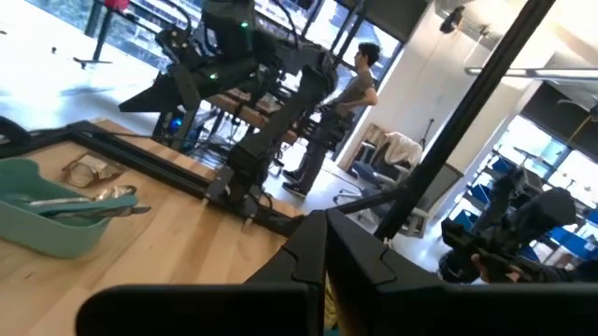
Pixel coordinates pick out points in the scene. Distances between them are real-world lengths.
Straight-line distance, point (583, 49) to point (517, 156): 1.62m.
Of point (259, 184) and point (379, 149), the one sitting further away is point (379, 149).
In the depth comparison of point (449, 73) and point (331, 72), the closer one is point (331, 72).
Comparing point (168, 135) with point (583, 49), the nearer to the camera is point (168, 135).
